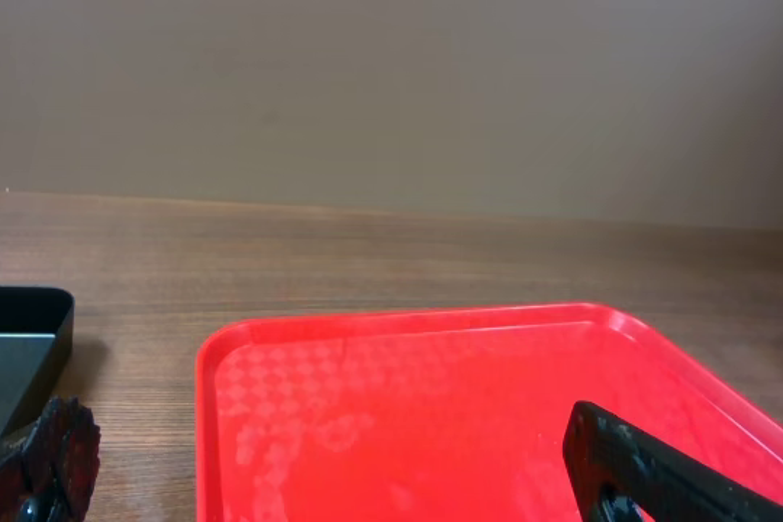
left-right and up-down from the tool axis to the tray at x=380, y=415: 1 inch right, 6 inches down.
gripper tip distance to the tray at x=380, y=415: 9 inches.
